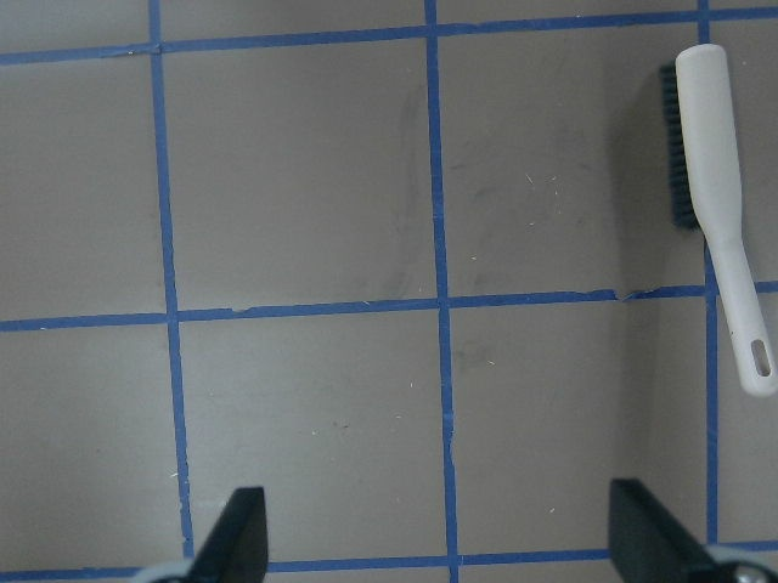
### alignment move for the white brush handle near (700, 66)?
22.8 centimetres right and 20.6 centimetres up.

### How much distance separates the camera from the white brush handle near (700, 66)?
44.1 centimetres.

